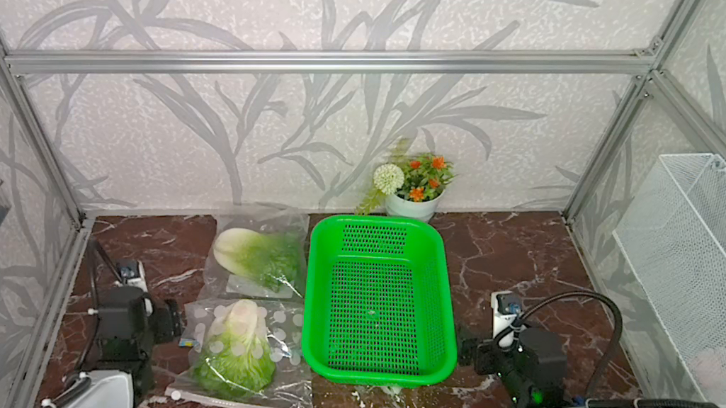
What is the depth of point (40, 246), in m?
1.135
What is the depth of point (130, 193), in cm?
122.9
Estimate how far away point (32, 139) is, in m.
1.063
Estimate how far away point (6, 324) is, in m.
1.006
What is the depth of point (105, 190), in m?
1.226
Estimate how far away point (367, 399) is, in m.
0.937
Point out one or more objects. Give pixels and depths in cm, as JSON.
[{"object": "potted flower plant", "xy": [408, 188], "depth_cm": 110.5}]
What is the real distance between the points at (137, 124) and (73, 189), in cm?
25.0
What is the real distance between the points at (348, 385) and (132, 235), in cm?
60.5
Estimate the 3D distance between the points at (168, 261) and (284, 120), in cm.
39.7
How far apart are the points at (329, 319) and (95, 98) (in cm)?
64.0
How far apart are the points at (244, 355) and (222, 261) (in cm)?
24.6
